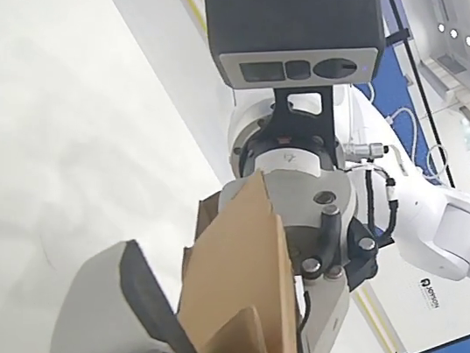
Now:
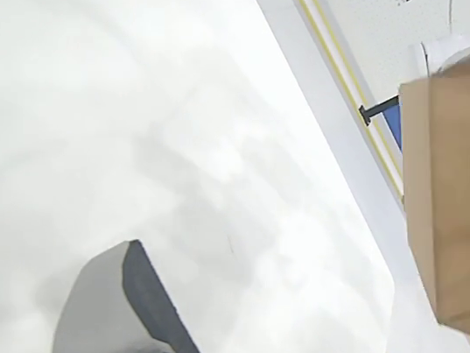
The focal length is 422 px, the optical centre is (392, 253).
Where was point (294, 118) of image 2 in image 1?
[143, 103]
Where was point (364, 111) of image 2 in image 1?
hidden
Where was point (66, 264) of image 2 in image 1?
out of view
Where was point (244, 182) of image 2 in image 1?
[69, 178]
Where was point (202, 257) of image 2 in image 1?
[3, 273]
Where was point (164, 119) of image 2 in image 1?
out of view
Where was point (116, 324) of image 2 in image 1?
on the gripper
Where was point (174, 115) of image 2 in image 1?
out of view
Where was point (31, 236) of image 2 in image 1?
out of view
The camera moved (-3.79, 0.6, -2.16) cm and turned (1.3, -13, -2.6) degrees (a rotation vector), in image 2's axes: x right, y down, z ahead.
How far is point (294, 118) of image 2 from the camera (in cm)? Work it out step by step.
In image 1: (143, 103)
Lens distortion: too large to triangulate
Depth by eye ≈ 57.9 cm
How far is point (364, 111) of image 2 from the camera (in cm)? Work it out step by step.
In image 1: hidden, so can't triangulate
Depth by eye ≈ 301.2 cm
